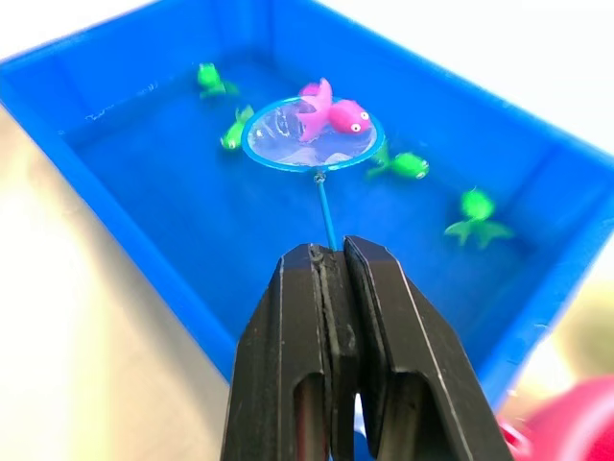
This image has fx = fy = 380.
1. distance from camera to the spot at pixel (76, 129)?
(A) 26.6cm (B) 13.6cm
A
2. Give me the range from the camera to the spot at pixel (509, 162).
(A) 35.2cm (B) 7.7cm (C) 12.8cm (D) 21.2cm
D
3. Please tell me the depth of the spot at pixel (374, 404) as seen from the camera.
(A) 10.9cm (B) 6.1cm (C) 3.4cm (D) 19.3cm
B
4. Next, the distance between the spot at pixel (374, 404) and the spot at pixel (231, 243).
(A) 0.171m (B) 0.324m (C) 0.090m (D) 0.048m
A
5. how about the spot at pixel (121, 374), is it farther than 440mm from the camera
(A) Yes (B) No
B
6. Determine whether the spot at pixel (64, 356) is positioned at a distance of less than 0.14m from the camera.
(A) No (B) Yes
A
